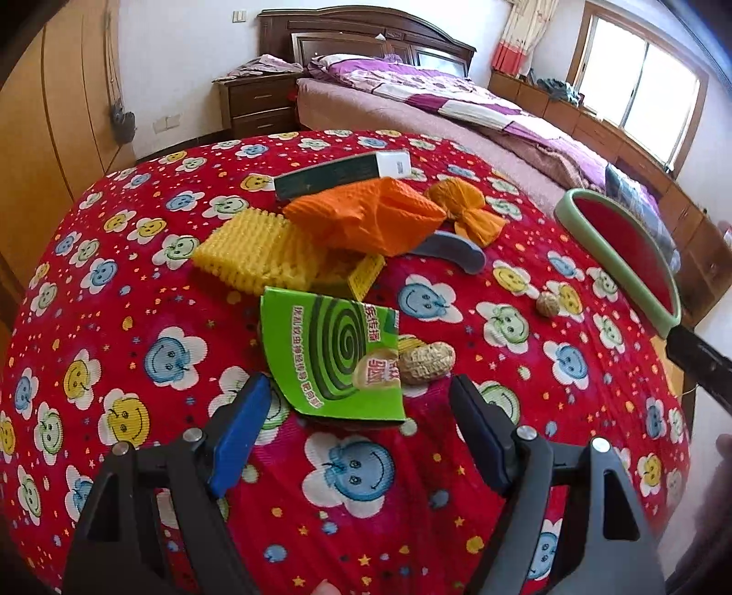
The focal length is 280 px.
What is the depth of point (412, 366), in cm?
12.3
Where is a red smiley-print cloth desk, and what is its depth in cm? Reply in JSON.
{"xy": [137, 284], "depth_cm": 14.0}
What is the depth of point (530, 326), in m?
0.156
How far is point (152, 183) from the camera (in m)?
0.218
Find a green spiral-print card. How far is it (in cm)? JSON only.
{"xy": [334, 353], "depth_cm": 11.4}
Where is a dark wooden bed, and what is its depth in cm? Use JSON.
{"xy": [411, 105], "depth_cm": 95.5}
